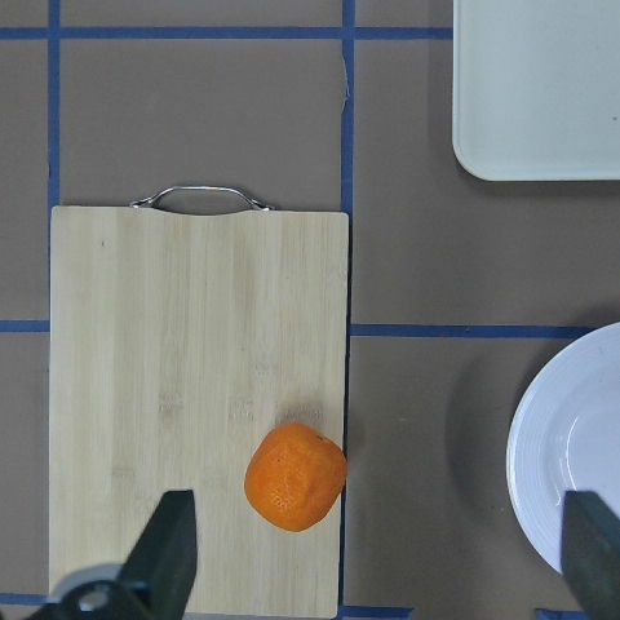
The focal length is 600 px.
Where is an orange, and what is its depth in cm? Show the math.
Location: (297, 478)
Endpoints: (268, 521), (321, 433)
Size in the image = √((321 - 268)² + (521 - 433)²) = 103 px
True size ≈ 7.3 cm
Distance from the camera = focal length × true size / size in the image = 600 × 7.3 / 103 = 42.5 cm
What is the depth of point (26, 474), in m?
0.505
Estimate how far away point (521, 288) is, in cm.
48.6
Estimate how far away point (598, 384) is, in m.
0.475
